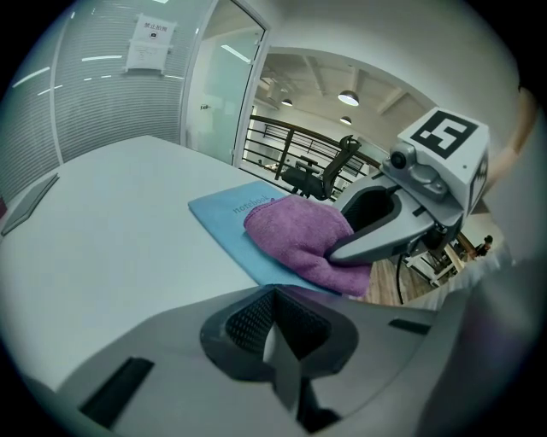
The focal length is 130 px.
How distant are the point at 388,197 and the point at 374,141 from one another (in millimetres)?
4669

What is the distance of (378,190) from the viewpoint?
115 millimetres

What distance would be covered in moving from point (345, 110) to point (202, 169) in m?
4.608

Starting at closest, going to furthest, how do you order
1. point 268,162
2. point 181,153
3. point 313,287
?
point 313,287
point 181,153
point 268,162

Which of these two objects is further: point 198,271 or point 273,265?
point 273,265

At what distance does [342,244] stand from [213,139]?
2.534 metres

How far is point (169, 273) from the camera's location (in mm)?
92

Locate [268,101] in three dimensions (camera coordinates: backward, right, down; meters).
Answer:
(-3.364, -0.153, -3.930)

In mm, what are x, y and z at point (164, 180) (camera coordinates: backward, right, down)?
(-193, -203, -73)

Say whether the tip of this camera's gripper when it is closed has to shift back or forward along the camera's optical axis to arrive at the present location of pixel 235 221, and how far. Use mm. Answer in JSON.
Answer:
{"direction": "forward", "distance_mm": 47}

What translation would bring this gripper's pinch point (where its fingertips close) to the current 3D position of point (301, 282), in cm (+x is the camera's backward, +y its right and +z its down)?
(-0.8, 1.9, 0.9)

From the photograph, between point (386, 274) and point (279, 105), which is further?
point (279, 105)

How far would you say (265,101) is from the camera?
3.327 meters

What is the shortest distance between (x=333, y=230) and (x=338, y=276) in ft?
0.148

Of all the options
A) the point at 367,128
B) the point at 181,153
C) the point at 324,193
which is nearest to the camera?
the point at 181,153

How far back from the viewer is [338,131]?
3215 mm

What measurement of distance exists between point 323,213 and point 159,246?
0.547 feet

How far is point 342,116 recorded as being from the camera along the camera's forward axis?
2929 millimetres

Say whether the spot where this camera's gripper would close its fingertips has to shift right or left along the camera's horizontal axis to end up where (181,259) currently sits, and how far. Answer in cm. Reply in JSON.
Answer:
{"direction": "left", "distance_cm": 9.6}

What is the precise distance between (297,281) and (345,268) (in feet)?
0.158

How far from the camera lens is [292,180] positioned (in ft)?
4.113

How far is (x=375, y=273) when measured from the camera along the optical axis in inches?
50.37

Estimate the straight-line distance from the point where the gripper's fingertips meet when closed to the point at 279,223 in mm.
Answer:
50

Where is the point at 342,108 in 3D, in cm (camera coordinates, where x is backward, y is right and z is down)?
(-281.7, 201.9, -326.8)

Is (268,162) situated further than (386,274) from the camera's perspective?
Yes

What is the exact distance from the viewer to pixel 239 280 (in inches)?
4.30

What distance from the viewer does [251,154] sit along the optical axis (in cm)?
230.1
